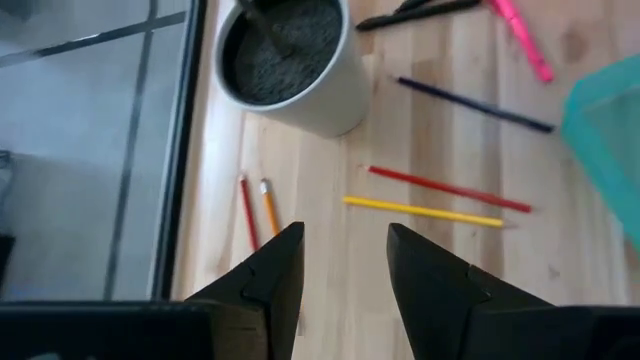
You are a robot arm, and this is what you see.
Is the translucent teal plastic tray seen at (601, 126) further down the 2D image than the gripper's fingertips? No.
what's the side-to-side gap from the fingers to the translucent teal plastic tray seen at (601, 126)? Right by 24.0 centimeters.
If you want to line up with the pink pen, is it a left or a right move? Right.
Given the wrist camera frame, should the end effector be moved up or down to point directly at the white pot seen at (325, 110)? Up.
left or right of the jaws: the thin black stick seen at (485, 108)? Right.
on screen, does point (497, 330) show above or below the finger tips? Below.
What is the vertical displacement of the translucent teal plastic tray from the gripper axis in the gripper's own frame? Up by 0.5 centimeters.
